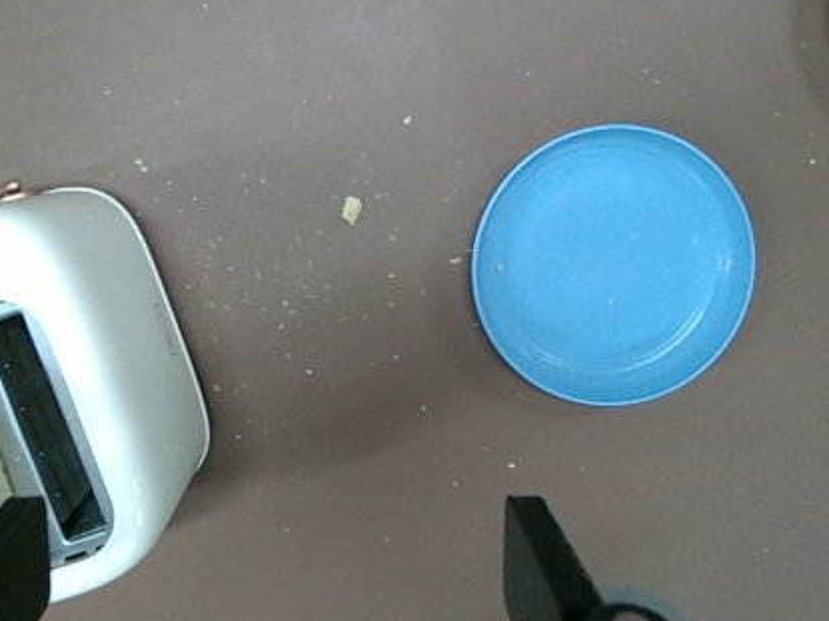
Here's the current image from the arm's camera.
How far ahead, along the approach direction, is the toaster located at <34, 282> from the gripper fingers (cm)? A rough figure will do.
24 cm
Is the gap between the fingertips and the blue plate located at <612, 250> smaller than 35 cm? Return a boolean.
false
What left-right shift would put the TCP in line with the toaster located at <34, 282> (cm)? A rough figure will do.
left by 14 cm
